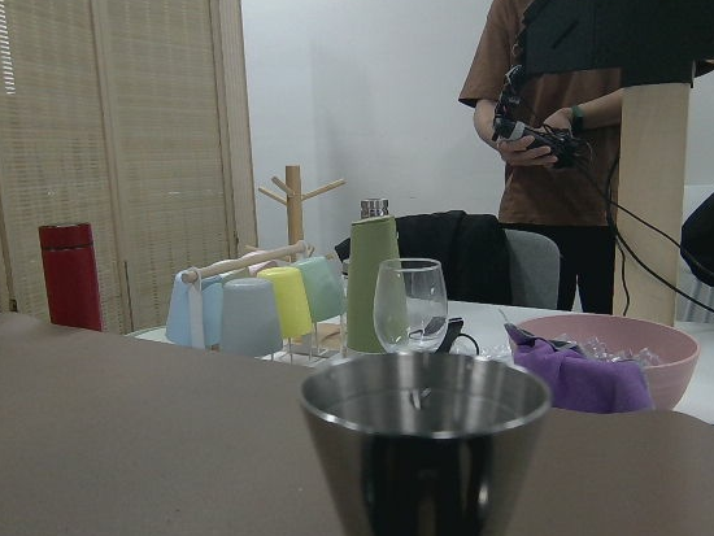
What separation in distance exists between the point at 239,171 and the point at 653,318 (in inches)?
58.84

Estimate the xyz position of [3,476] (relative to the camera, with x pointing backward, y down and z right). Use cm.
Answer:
(-40.0, 13.8, -23.3)

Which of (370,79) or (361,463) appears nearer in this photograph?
(361,463)

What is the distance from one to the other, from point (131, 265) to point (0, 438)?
52.40 inches

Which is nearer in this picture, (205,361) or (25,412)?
(25,412)

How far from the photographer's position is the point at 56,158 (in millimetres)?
1467

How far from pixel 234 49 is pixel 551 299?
1.427m

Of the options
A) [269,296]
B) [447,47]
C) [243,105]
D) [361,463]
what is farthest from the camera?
[447,47]

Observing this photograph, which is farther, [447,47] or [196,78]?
[447,47]

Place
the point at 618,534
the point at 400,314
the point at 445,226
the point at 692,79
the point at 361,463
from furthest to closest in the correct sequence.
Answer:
the point at 445,226, the point at 692,79, the point at 400,314, the point at 618,534, the point at 361,463

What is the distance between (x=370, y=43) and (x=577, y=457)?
2.417 metres

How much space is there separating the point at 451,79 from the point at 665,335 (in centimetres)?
195.8

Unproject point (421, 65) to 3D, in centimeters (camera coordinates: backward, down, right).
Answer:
(-249.2, -83.4, 26.5)

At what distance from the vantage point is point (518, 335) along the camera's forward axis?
625 millimetres

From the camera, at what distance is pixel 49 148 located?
1448mm

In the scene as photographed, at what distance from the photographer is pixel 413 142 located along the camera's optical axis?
2568 mm

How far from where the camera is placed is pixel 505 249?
129.9 cm

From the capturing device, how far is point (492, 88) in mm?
1531

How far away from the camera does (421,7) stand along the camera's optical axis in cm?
244.7

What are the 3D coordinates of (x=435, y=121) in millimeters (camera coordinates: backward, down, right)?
(-2513, -610, 327)

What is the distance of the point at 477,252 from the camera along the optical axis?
4.229 feet

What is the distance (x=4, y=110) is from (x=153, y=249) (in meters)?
0.576

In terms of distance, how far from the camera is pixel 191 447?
0.432 m
